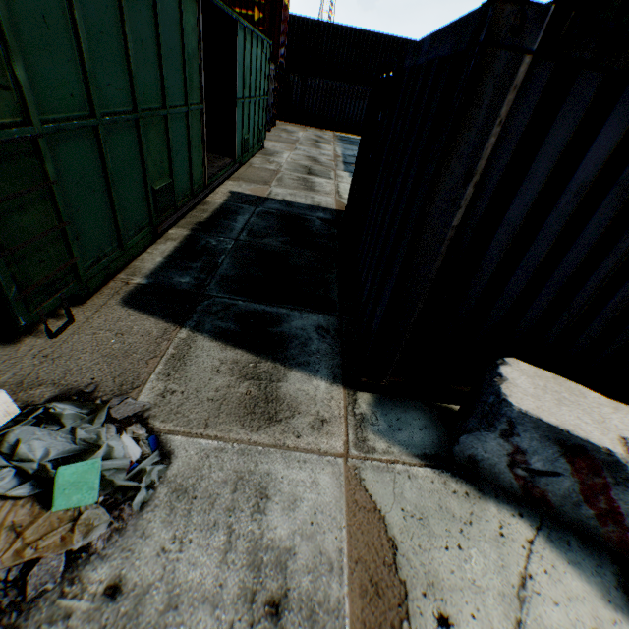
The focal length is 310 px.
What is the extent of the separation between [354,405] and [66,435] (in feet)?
8.02

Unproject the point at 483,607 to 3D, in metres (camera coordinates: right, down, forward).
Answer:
(1.08, 1.88, 2.02)

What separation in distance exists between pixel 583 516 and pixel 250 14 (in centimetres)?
2098

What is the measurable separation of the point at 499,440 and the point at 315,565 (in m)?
1.65

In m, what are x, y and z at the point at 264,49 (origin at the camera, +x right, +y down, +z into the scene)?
(-1.65, -8.83, 10.48)

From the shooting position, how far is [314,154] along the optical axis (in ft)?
46.7

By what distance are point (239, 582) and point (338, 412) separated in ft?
4.92

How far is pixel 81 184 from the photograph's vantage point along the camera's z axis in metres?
3.29

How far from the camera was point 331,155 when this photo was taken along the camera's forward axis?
48.5 ft

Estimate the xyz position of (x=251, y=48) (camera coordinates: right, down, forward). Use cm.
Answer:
(-179, -750, 888)

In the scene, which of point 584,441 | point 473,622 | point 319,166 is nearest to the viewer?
point 473,622

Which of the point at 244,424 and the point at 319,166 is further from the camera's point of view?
the point at 319,166

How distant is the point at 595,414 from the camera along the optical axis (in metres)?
2.37

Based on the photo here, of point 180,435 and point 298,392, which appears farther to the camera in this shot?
point 298,392

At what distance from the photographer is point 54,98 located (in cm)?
281

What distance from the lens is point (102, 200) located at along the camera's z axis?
3.66m

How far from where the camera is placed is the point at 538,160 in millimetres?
2037

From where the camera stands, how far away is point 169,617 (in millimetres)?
1755

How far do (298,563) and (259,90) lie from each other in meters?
13.0

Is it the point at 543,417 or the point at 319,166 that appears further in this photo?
the point at 319,166

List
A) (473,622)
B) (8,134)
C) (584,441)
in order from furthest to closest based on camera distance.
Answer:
(8,134) > (584,441) > (473,622)

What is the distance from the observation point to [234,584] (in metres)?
1.91

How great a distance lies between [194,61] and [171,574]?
706 cm
